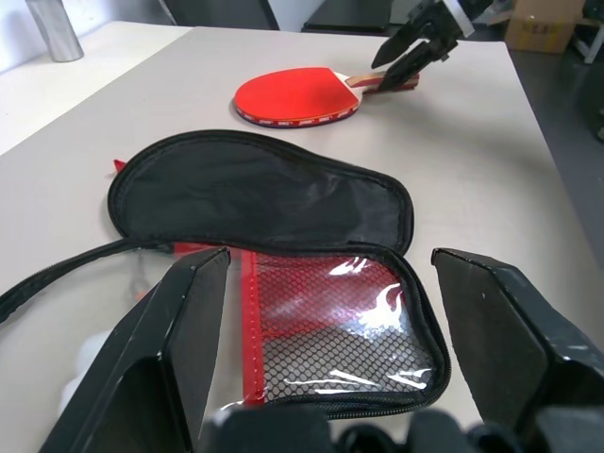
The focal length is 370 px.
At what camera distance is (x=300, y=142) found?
407 mm

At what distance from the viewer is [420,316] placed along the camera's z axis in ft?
0.752

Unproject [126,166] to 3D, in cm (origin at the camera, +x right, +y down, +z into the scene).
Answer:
(-16.5, -5.9, 35.3)

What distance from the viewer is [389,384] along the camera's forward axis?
0.197m

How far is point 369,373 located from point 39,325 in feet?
0.702

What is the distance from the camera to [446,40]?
1.350 ft

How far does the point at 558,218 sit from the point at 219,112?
0.378 meters

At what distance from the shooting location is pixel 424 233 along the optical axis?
0.986 ft

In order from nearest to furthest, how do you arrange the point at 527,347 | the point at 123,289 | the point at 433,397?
the point at 527,347
the point at 433,397
the point at 123,289

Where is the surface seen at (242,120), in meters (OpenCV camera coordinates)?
(-0.072, -0.131, 0.449)

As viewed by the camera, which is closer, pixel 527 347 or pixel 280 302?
pixel 527 347

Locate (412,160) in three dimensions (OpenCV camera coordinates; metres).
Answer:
(0.111, -0.068, 0.374)

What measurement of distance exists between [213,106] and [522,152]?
14.22 inches

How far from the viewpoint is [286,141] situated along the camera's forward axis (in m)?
0.410

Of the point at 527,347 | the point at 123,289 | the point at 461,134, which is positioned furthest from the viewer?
the point at 461,134

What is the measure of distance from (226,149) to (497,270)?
34.3cm

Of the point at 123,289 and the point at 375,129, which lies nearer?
the point at 123,289

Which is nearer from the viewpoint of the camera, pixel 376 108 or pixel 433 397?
pixel 433 397

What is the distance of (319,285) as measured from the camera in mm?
245

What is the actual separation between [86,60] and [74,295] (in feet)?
1.786

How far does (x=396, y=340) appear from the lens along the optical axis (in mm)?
220

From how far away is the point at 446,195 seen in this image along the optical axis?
13.16 inches

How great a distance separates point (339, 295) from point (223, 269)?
0.496ft
